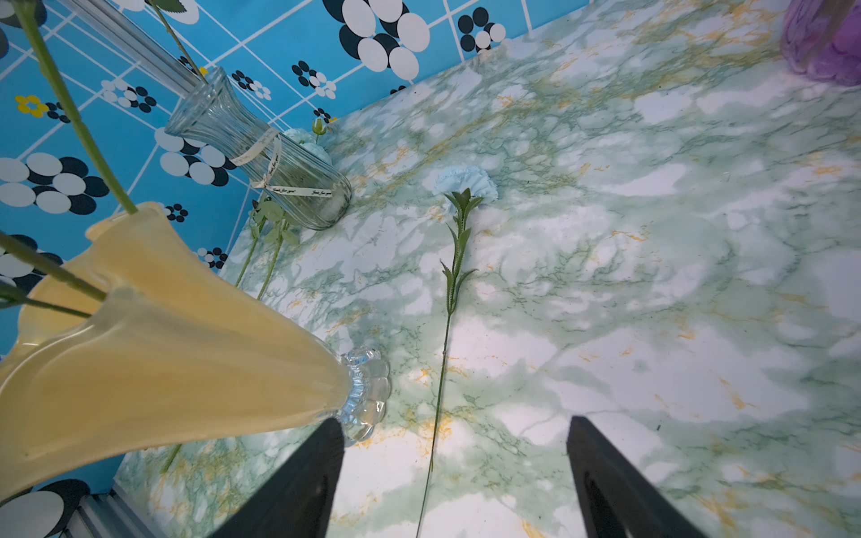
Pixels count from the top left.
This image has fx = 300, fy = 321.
<question>Compute the distance along the gripper's forward axis from the finger tips to the yellow vase.</question>
<answer>2.2 inches.</answer>
<question>To get my fingers lined up with the yellow vase, which way and how far do I move sideways?</question>
<answer>5.5 inches to the left.</answer>
